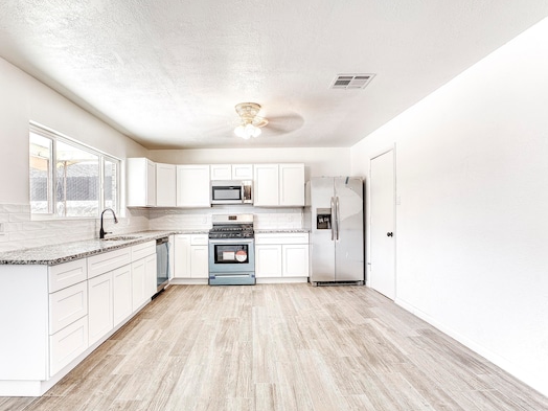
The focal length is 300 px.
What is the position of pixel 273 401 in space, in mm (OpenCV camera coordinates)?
(-10, 1242, 1959)

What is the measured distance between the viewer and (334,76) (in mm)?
2791

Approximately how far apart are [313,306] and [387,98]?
2622mm

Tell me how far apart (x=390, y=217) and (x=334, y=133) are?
1538mm

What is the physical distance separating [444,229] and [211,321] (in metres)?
2.59

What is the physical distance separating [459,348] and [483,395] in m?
0.72

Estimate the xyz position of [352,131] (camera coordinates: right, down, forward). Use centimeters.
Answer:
(119, -114, 476)

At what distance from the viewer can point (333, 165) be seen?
592 centimetres

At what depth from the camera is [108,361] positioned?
94.9 inches

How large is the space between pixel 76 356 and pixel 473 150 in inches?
143

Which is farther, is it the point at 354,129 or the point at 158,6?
the point at 354,129

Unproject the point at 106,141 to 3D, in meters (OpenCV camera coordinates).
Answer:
(-2.29, -0.87, 3.97)

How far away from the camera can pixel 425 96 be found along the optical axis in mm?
3374

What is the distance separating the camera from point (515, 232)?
7.63ft

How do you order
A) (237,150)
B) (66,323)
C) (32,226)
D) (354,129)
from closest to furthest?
1. (66,323)
2. (32,226)
3. (354,129)
4. (237,150)

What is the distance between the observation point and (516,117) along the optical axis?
91.3 inches

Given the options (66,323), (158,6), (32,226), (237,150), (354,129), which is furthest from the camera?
(237,150)

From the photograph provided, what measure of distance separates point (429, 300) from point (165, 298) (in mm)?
3326

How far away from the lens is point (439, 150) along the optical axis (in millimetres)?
3187

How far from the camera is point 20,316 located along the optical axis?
6.26 feet

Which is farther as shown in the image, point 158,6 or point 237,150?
point 237,150

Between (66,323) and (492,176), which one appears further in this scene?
(492,176)

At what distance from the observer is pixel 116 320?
2915 mm
